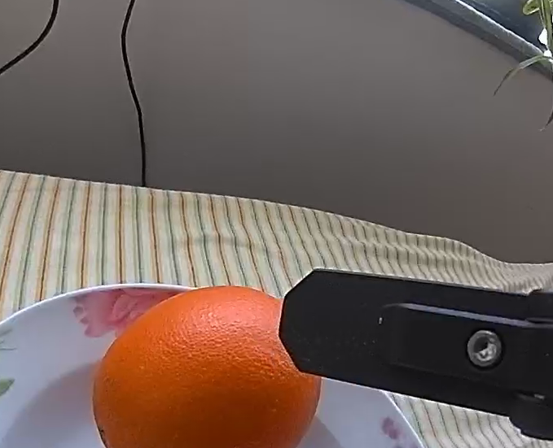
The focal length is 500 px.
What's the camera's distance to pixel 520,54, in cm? 48.6 cm
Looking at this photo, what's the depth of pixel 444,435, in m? 0.228 m
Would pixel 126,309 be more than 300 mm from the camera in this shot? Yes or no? no
